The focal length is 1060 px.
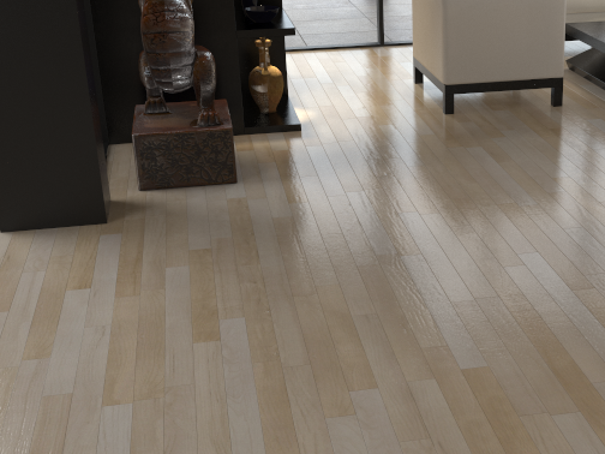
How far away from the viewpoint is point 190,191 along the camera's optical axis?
18.6 ft

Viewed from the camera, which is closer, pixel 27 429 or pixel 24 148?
pixel 27 429

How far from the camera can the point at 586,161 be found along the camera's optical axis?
5804 millimetres

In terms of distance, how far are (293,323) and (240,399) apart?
586 mm

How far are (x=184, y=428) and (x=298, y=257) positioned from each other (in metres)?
1.44

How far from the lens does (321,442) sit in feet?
10.6

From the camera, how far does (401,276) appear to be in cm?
442

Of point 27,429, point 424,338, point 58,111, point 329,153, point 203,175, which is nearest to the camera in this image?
point 27,429

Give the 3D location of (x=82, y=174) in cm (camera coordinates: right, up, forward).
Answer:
(-103, 24, 516)

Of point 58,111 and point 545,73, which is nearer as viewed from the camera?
point 58,111

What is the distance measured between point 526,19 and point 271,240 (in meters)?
2.80

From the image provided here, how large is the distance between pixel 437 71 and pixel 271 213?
7.31 ft

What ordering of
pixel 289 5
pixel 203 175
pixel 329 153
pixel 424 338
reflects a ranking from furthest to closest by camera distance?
1. pixel 289 5
2. pixel 329 153
3. pixel 203 175
4. pixel 424 338

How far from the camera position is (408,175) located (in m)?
5.72

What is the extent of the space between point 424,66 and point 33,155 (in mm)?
3220

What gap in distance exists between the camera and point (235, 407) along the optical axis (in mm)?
3483

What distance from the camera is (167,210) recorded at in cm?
538

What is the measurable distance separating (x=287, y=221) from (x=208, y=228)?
0.37 m

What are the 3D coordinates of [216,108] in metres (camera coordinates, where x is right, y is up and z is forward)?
(-0.47, 0.66, 6.04)

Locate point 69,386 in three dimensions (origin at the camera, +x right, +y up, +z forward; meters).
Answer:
(-0.79, -0.54, 3.71)

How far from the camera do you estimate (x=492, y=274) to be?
14.4 ft

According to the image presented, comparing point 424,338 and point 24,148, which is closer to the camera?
point 424,338

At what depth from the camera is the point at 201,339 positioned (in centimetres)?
398
